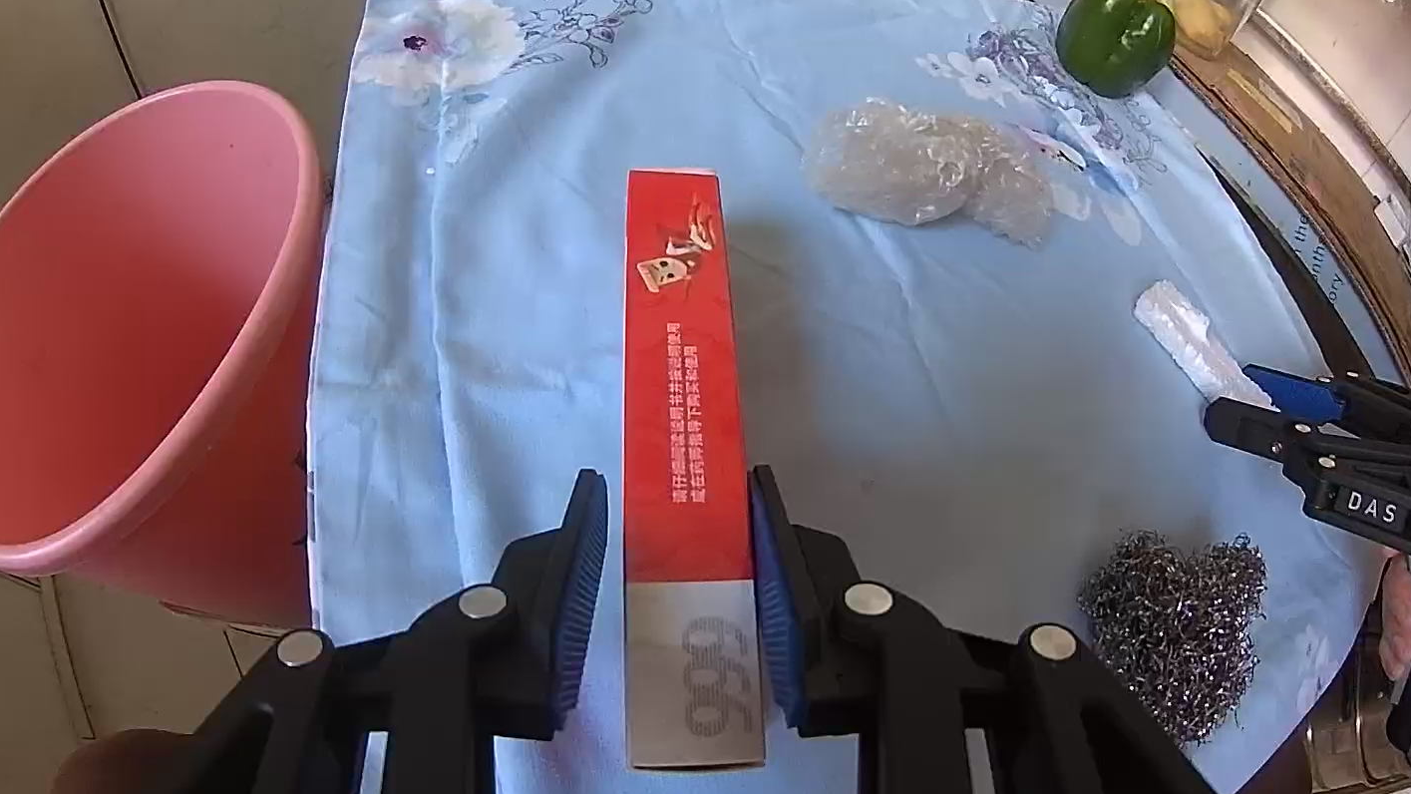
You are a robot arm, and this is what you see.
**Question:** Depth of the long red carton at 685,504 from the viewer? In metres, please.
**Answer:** The camera is separated from the long red carton at 685,504 by 0.108 metres.

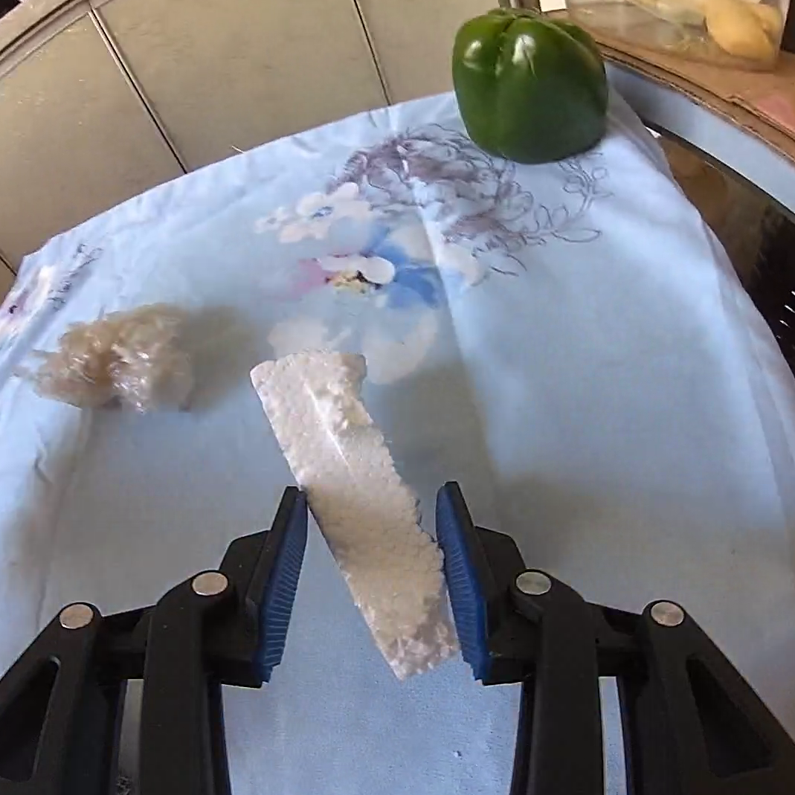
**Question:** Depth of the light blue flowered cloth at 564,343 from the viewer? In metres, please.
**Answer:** The camera is separated from the light blue flowered cloth at 564,343 by 0.159 metres.

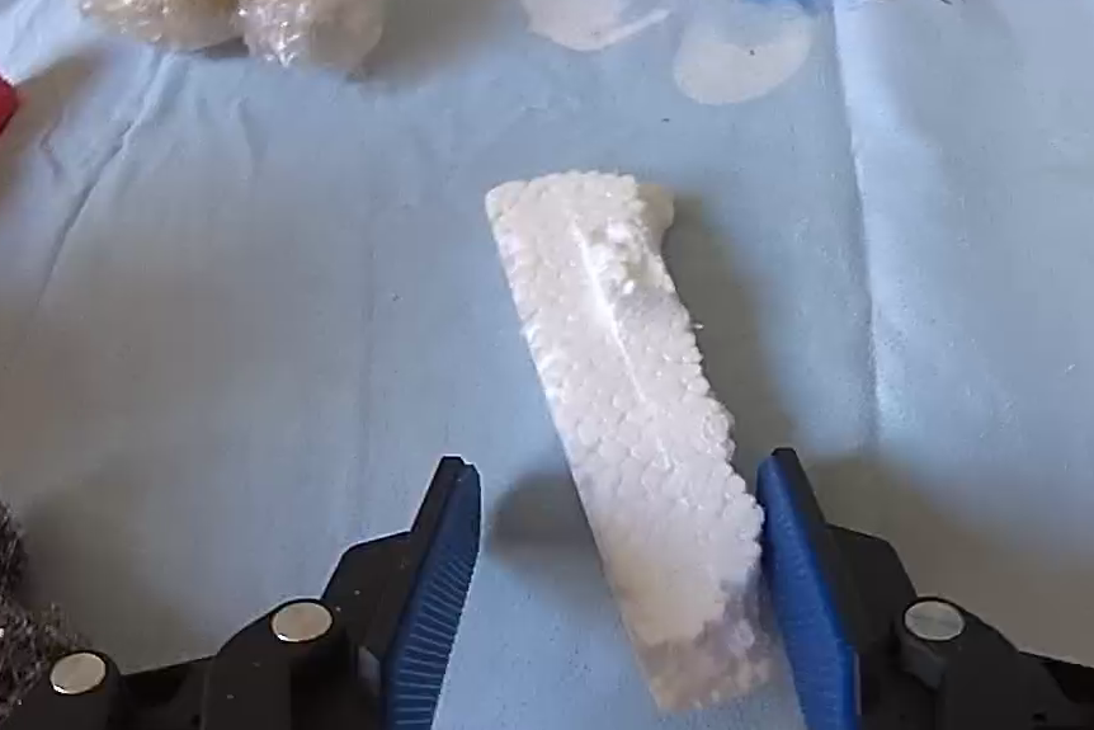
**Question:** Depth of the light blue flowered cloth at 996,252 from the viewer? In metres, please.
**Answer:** The camera is separated from the light blue flowered cloth at 996,252 by 0.147 metres.

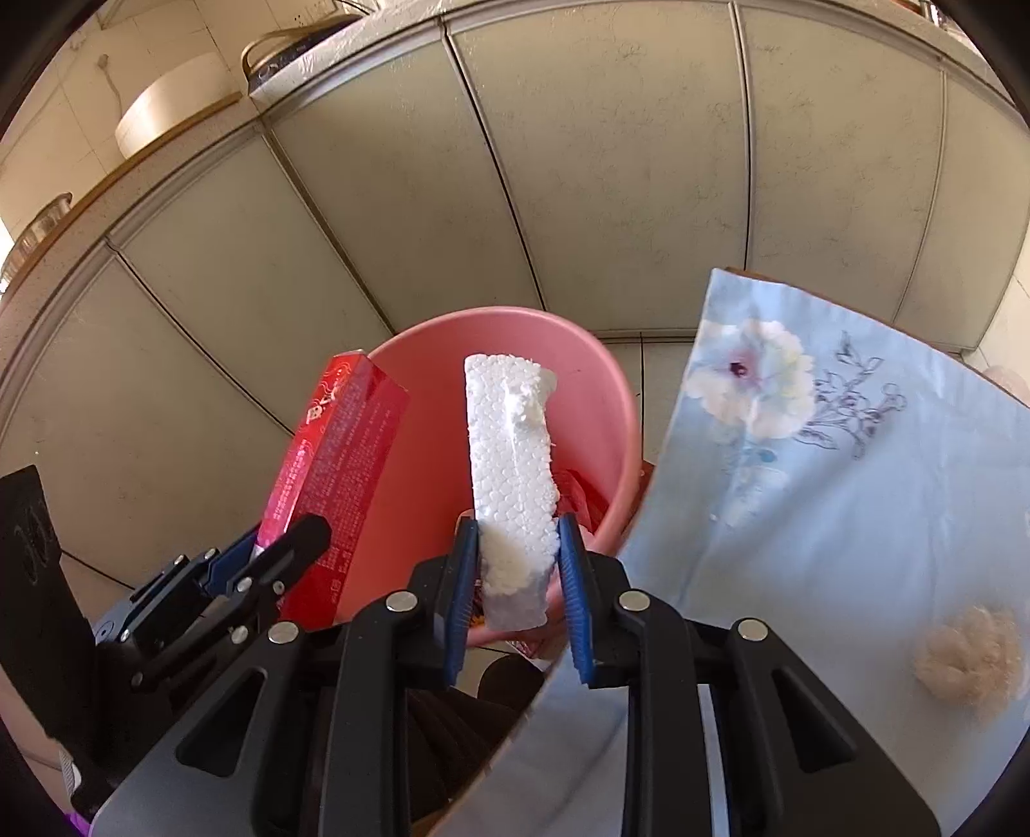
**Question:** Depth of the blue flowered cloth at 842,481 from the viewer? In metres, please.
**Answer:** The camera is separated from the blue flowered cloth at 842,481 by 0.146 metres.

